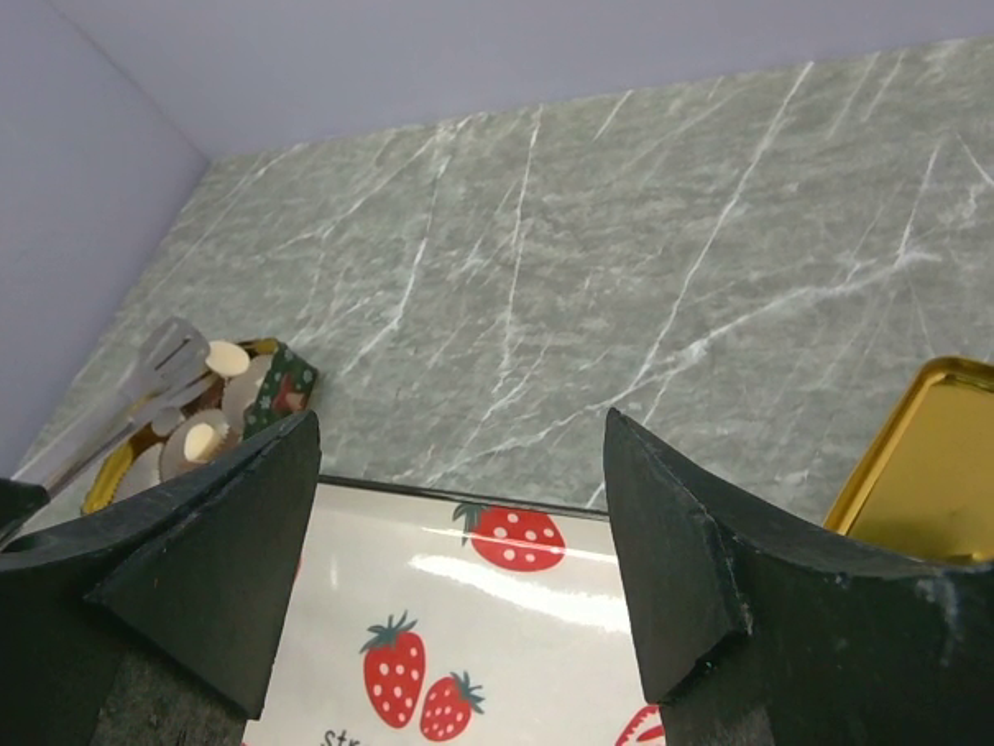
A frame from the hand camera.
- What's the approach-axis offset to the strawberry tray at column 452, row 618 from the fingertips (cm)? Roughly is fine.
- 5 centimetres
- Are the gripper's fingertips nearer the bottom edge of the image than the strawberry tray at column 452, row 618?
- no
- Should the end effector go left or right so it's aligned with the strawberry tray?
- left
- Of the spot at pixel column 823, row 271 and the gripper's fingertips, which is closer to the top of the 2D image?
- the spot at pixel column 823, row 271
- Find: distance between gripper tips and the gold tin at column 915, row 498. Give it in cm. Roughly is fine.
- 29 centimetres
